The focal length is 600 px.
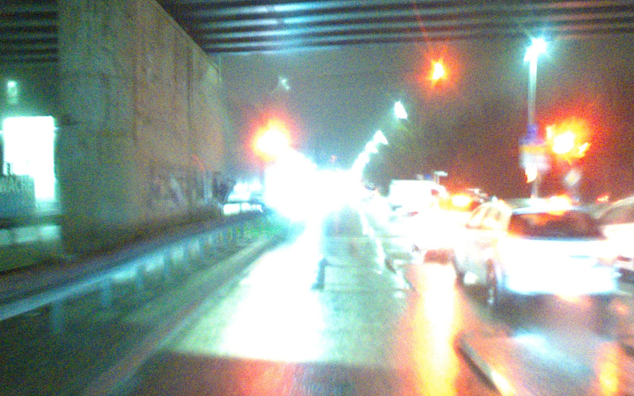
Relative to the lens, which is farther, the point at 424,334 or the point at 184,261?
the point at 184,261

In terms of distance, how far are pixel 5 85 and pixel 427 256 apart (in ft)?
186

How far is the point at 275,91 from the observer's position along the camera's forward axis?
23.6m

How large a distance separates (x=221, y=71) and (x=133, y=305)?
11118mm

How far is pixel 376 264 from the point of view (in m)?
12.5

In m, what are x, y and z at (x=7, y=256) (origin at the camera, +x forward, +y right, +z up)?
(13.52, -7.01, -1.27)

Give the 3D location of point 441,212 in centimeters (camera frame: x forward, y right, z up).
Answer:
(1380, 290, -33)

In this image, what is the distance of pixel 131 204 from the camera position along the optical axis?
955 cm

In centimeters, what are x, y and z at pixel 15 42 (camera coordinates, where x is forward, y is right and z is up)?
(1567, -790, 388)

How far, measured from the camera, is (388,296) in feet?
28.7

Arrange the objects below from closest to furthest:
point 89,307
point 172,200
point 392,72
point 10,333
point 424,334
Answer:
point 10,333 < point 424,334 < point 89,307 < point 172,200 < point 392,72

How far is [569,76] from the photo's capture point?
38552 millimetres

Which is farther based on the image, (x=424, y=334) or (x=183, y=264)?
(x=183, y=264)

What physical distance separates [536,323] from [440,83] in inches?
666

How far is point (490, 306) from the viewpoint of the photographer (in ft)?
26.2

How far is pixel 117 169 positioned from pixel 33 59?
10698 mm

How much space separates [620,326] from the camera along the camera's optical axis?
7.11 m

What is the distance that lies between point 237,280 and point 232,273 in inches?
15.9

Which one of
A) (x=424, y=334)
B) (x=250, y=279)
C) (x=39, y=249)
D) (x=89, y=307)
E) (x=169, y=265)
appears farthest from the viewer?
(x=39, y=249)

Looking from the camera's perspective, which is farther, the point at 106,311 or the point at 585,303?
the point at 585,303

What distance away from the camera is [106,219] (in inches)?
366

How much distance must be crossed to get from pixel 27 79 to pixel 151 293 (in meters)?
57.5

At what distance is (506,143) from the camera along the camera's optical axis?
4012 centimetres
